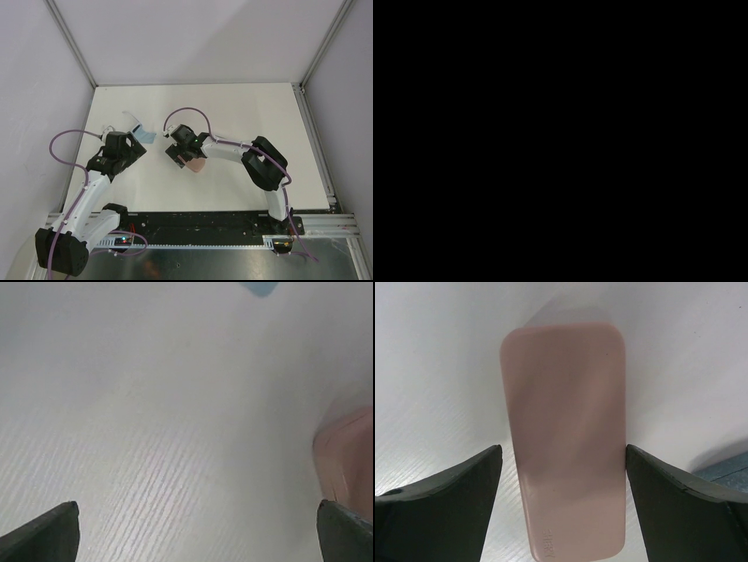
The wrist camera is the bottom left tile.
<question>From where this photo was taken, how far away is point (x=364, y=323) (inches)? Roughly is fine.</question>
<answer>Close to 12 in.</answer>
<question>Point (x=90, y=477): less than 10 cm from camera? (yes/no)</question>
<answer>no</answer>
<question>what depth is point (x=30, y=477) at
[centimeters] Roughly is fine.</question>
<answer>I'd say 23 cm.</answer>
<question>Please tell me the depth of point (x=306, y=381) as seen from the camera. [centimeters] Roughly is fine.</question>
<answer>29 cm from the camera.</answer>
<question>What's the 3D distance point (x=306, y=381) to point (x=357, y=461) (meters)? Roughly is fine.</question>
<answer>Somewhere around 0.07 m.</answer>
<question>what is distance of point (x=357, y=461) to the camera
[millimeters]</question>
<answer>Approximately 286 mm.</answer>
